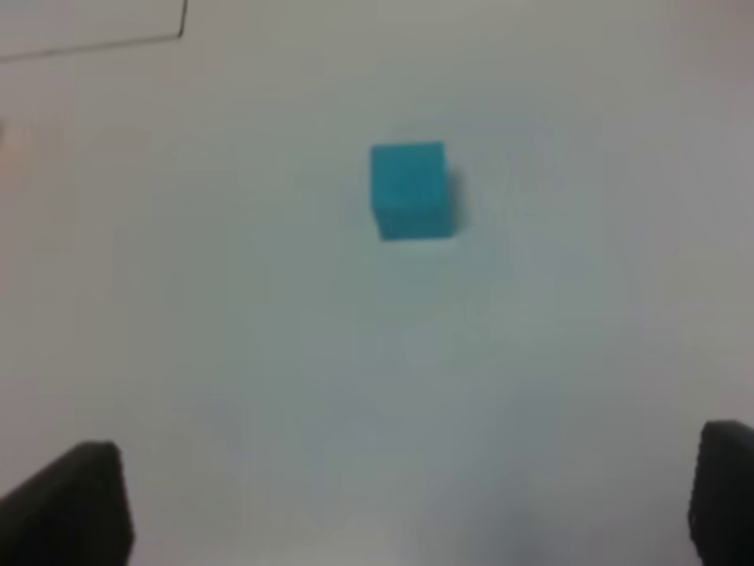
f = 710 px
- Follow the gripper's pointing line: does it get within 5 cm of the cyan block at (412,203)?
- Yes.
- Forward distance along the tool axis, fingertips to the cyan block at (412,203)?
- 22.5 cm or so.
